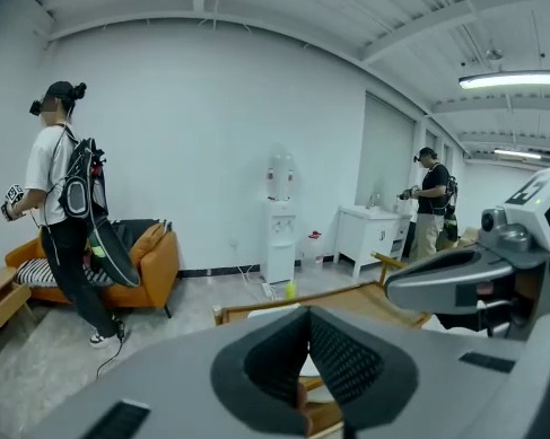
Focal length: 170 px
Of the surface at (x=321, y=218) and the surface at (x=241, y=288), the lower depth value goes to the surface at (x=241, y=288).
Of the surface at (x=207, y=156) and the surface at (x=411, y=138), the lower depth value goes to the surface at (x=207, y=156).
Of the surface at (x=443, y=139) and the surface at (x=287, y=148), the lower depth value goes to the surface at (x=287, y=148).
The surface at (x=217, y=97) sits 1.45 meters from the camera.
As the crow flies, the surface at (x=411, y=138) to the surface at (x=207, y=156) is 3.37 meters.
